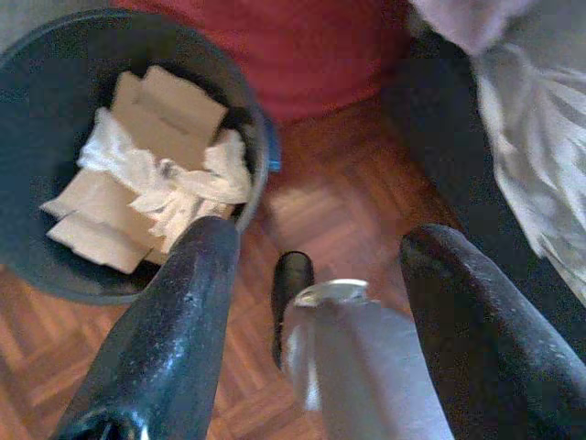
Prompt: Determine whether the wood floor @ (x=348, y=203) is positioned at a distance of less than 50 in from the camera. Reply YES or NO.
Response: YES

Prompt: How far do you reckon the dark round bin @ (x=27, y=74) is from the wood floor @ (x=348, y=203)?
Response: 18.8 in

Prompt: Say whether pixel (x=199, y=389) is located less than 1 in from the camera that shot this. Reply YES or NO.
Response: NO

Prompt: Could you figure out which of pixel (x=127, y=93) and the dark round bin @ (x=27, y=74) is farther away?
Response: pixel (x=127, y=93)

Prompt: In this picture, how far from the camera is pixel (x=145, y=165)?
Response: 19.3 in

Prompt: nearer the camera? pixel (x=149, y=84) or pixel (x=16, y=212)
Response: pixel (x=16, y=212)

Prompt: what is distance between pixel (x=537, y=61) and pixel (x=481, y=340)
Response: 16.3 in

